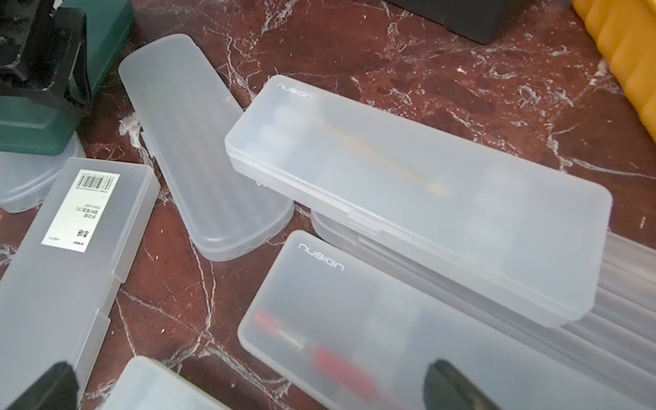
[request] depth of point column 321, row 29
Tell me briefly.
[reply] 355 millimetres, roughly.
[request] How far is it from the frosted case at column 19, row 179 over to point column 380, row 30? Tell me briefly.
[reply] Roughly 326 millimetres in a straight line.
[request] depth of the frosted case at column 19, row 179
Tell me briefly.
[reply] 249 millimetres or so.
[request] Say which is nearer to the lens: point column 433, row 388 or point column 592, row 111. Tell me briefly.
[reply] Point column 433, row 388, by the look of it.
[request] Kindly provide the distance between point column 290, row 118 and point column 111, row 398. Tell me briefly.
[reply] I get 176 millimetres.
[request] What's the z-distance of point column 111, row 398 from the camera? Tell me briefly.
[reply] Its depth is about 181 millimetres.
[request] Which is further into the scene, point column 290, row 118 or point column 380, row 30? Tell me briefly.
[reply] Point column 380, row 30 sits farther back.
